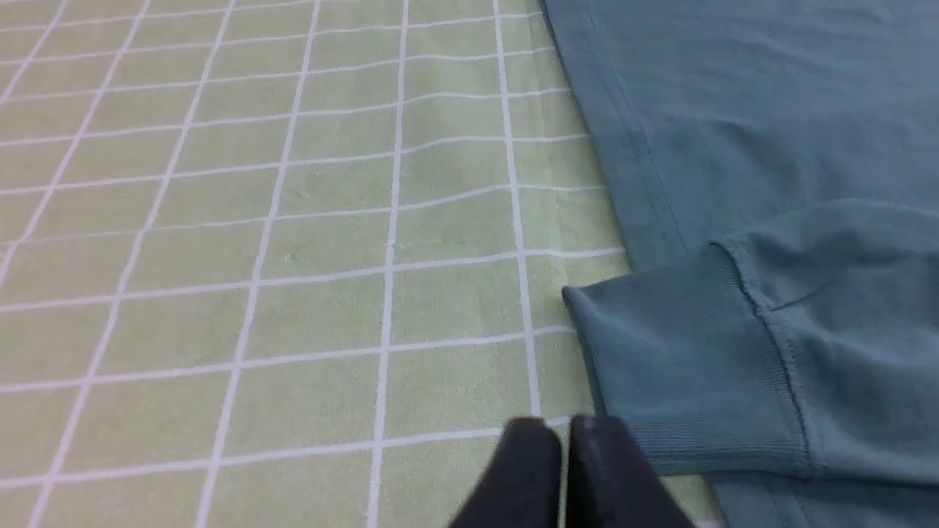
What's the minimum gripper opening that fits around the ribbed cuff at pixel x=686, y=368 in cm?
Answer:
5.7 centimeters.
what is distance of the ribbed cuff at pixel x=686, y=368 to the camera
I need it in cm.
Answer:
30.0 centimeters.
